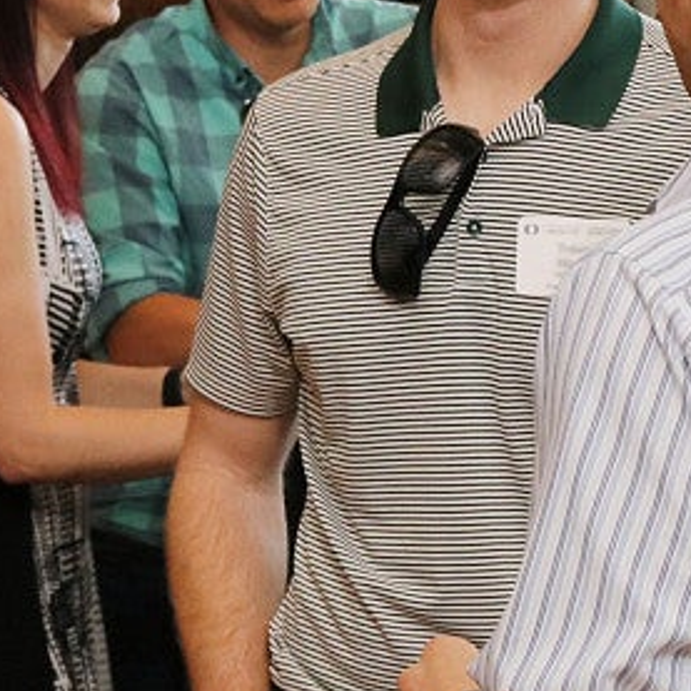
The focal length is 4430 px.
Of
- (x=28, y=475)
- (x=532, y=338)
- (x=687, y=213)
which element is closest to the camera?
(x=687, y=213)

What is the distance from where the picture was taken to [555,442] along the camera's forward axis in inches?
91.2

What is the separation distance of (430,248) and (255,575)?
1.33ft

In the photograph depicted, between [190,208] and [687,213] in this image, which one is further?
[190,208]

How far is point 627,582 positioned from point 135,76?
267 centimetres

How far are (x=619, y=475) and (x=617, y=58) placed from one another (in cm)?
87

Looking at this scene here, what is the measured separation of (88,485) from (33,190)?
33 cm

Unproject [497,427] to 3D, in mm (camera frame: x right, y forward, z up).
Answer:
(102, 2959, -55)

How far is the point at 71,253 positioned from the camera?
4295mm

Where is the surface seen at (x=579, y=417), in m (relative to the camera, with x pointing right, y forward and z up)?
(0.12, 2.28, -0.04)

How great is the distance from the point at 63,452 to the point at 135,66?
2.84 feet

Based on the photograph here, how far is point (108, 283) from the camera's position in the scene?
4.69 metres

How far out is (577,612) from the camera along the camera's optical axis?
226cm

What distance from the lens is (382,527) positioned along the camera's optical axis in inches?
119

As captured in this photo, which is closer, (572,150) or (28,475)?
(572,150)

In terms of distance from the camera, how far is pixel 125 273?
470 centimetres

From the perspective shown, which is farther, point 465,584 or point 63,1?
point 63,1

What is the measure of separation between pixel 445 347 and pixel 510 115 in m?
0.19

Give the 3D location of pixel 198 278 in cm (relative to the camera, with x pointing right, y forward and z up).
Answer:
(-16, 478, 7)

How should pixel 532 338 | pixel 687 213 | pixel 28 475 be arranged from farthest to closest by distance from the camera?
pixel 28 475 > pixel 532 338 > pixel 687 213

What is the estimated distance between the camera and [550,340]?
2343 millimetres

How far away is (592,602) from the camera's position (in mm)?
2256

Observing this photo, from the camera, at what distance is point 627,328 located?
2267 mm
